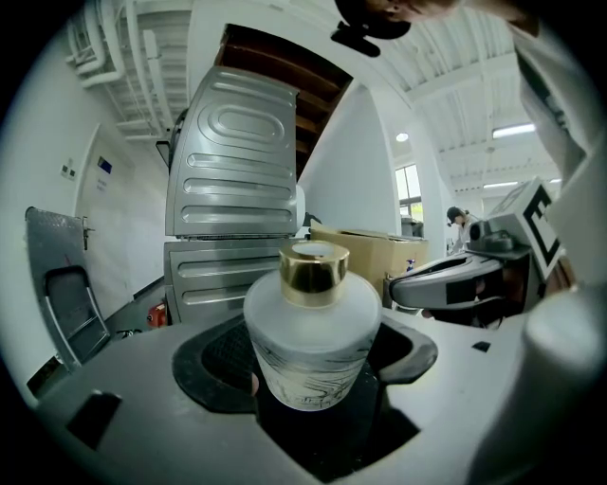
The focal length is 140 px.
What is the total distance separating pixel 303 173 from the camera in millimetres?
1934

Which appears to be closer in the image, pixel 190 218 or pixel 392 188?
pixel 190 218

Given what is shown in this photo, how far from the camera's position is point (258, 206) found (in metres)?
0.488

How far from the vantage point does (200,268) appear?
385 mm

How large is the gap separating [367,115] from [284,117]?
1.032 meters

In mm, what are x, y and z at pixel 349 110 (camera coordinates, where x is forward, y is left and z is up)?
(1167, -462, 1388)

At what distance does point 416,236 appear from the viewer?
5.056 ft

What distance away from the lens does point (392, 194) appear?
95.3cm

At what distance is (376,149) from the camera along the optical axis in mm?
1013

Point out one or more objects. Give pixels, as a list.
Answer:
- frosted white bottle (310, 334)

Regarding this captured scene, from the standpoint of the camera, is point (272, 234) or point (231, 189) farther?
point (272, 234)

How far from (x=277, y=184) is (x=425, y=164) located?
1820 mm

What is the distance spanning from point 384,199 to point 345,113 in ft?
3.592

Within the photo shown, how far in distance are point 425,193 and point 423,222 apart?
33.4 cm

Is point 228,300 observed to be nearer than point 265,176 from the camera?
Yes

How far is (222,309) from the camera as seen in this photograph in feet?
1.366

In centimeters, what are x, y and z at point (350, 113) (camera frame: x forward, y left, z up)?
(116.4, -46.6, 134.0)

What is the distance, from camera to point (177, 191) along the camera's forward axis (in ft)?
1.119
